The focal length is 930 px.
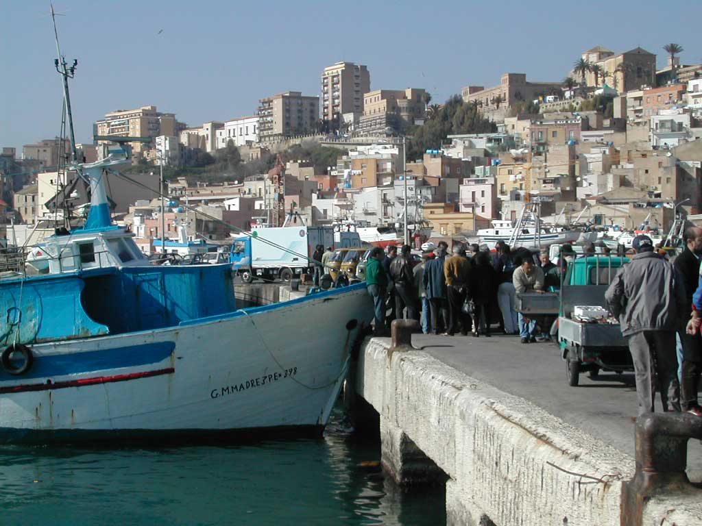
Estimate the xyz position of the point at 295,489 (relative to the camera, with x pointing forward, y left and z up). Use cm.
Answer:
(1197, 72, -291)

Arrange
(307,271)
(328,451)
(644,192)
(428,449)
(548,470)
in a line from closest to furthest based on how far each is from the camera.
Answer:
(548,470), (428,449), (328,451), (307,271), (644,192)

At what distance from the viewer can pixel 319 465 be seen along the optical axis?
43.3 feet

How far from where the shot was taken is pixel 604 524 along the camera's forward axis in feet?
18.4

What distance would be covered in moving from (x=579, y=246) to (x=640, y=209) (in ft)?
114

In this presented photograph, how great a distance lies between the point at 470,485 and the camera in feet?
27.1

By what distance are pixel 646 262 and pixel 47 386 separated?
9864 mm

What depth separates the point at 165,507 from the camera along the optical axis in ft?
36.9

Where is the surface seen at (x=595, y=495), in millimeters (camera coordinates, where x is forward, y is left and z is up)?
(5770, -1511, -1439)

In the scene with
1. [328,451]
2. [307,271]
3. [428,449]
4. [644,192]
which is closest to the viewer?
[428,449]

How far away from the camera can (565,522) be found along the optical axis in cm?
607

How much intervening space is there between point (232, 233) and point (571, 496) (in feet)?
235

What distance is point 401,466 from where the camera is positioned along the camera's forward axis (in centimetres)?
1163

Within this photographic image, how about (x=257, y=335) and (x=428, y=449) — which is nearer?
(x=428, y=449)

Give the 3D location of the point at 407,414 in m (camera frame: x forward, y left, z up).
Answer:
(10.95, -0.66, -1.78)

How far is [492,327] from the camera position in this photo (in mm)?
15789

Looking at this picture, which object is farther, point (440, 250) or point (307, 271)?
point (307, 271)

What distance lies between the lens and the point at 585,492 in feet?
19.2

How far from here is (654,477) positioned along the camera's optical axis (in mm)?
5195

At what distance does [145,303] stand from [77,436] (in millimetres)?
2359

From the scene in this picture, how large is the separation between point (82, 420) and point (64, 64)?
6846 millimetres

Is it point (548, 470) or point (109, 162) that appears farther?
point (109, 162)

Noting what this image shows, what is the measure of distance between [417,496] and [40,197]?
3203 cm
